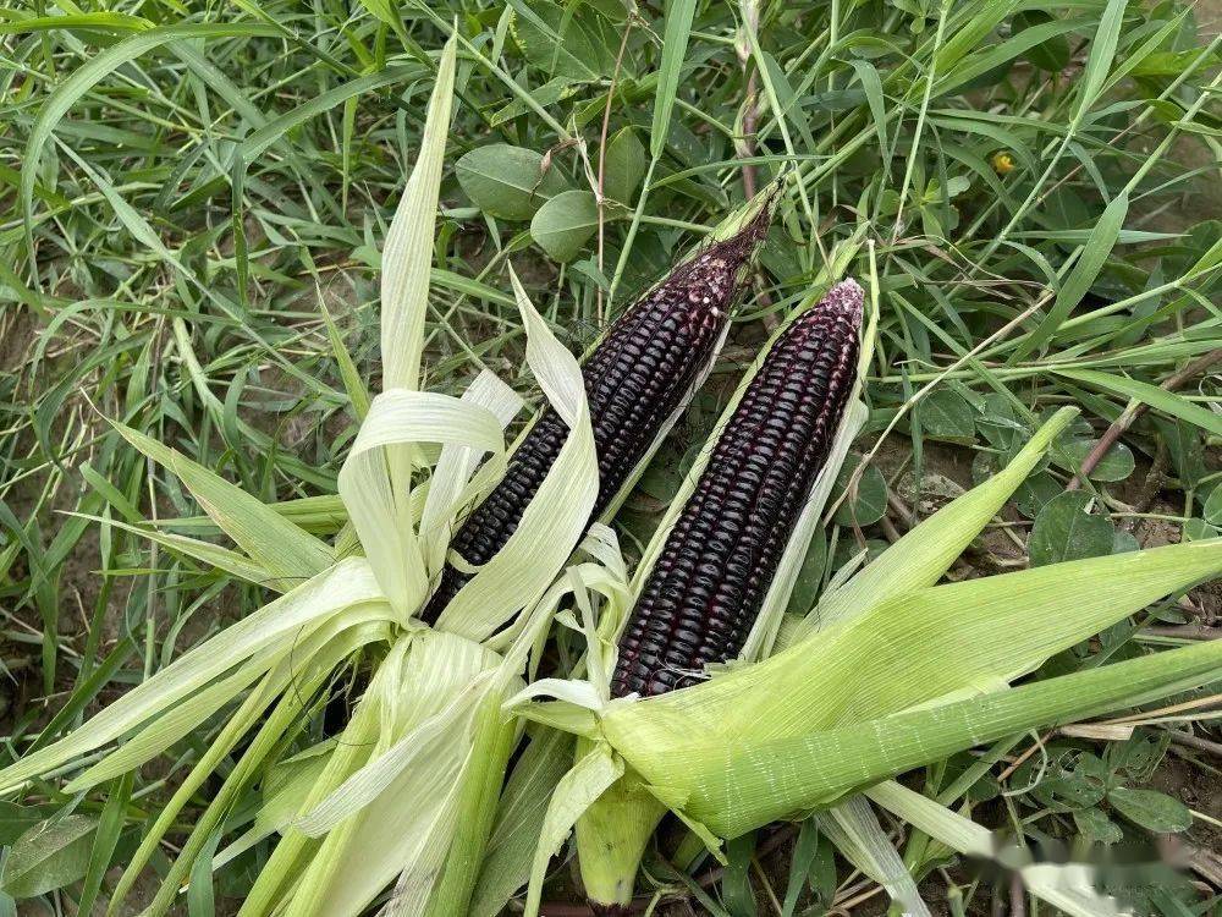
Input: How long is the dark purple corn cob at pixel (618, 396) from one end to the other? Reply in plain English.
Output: The overall length of the dark purple corn cob at pixel (618, 396) works out to 17.5 centimeters.
